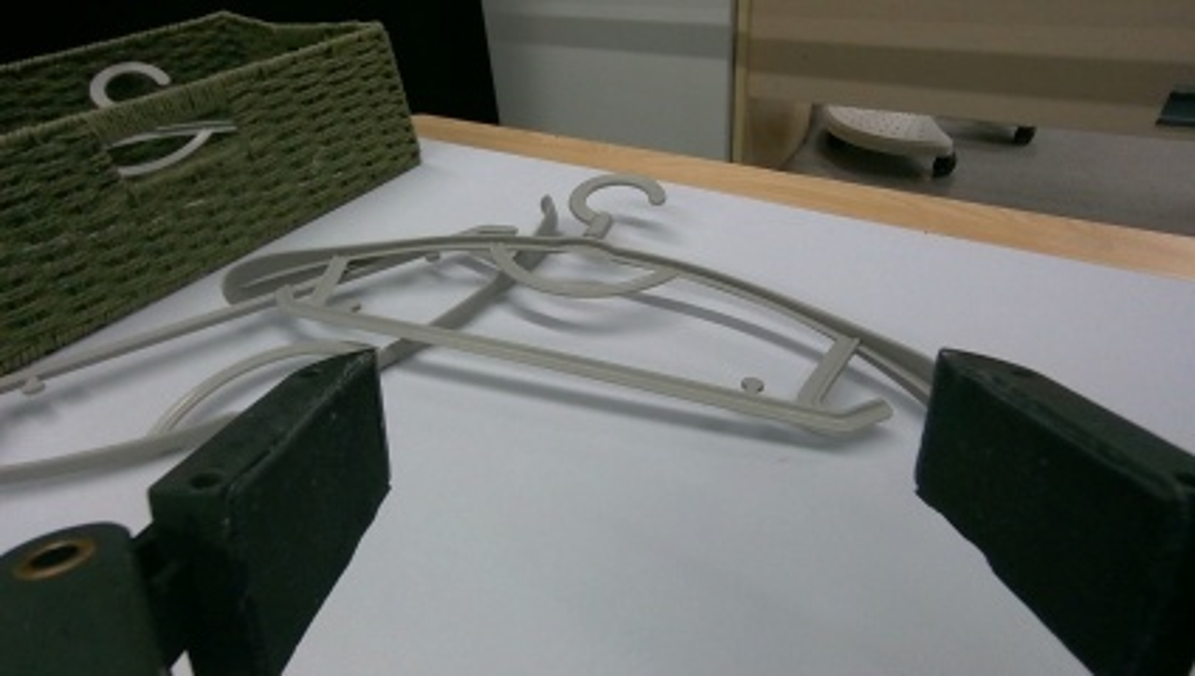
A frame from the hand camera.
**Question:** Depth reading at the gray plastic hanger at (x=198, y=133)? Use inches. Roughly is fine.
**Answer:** I'd estimate 16 inches.

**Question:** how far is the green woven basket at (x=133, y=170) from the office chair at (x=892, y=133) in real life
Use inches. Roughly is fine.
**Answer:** That's roughly 71 inches.

